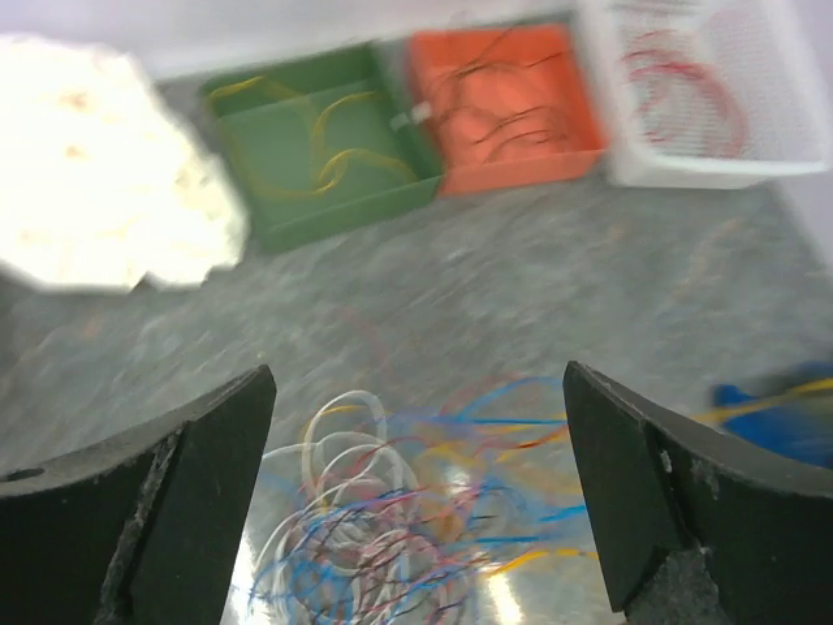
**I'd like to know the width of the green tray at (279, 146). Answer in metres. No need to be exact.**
0.20 m

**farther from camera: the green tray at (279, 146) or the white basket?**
the white basket

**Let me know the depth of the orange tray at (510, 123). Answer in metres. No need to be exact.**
0.63 m

